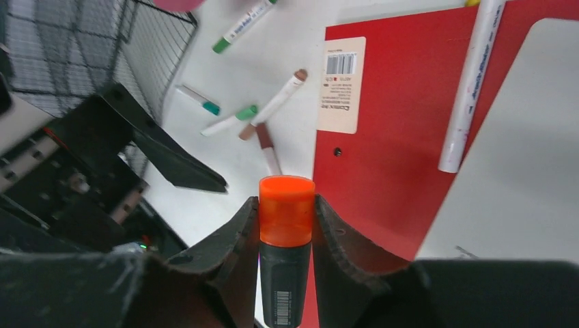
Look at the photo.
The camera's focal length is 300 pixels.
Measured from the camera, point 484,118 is 0.19 m away.
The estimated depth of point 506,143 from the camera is 0.19 m.
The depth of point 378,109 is 0.24 m.
